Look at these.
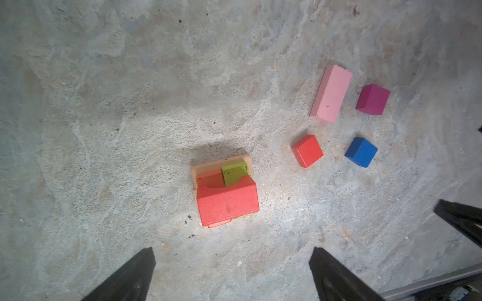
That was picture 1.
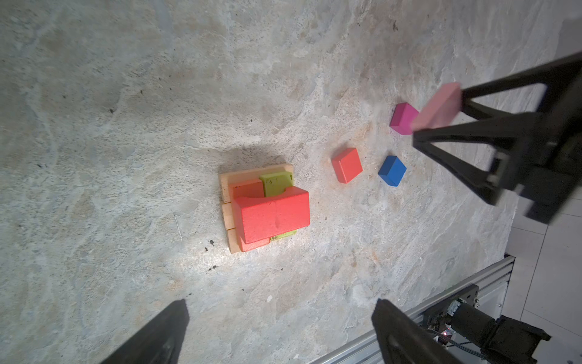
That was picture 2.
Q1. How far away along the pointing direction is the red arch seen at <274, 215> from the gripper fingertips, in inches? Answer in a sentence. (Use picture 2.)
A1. Along the gripper's pointing direction, the red arch seen at <274, 215> lies ahead of the fingertips by 3.1in.

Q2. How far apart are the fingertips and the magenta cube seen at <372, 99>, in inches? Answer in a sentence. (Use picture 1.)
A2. From the fingertips, the distance to the magenta cube seen at <372, 99> comes to 10.0in.

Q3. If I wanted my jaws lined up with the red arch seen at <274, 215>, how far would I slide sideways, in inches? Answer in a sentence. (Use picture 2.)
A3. Laterally, the red arch seen at <274, 215> lies away from the gripper tips by 0.2in to the left.

